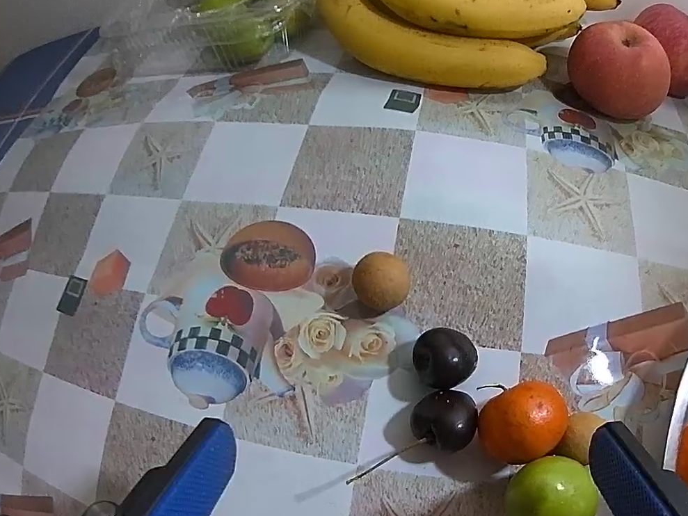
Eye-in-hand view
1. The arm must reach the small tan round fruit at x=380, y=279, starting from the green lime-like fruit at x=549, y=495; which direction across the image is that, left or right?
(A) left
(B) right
(A)
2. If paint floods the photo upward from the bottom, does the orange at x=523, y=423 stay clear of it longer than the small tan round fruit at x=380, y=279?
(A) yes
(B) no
(B)
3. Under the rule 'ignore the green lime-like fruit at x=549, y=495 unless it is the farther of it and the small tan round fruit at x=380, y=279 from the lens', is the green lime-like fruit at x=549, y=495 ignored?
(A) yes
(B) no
(A)
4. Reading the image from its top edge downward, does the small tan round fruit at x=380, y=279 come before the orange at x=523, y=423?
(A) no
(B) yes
(B)
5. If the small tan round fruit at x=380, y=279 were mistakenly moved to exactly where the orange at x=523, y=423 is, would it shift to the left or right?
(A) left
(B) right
(B)
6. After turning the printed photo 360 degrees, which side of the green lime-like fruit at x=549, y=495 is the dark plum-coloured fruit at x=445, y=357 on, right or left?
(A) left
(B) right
(A)
